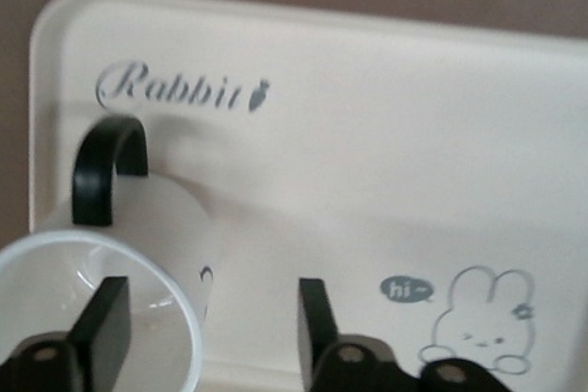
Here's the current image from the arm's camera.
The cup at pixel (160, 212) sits 8.8 centimetres from the gripper's fingertips.
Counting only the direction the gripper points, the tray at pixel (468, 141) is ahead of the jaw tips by 10.8 centimetres.
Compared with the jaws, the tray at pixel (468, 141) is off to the right.
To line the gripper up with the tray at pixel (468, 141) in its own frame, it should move 12.0 centimetres to the right and 4.2 centimetres up.
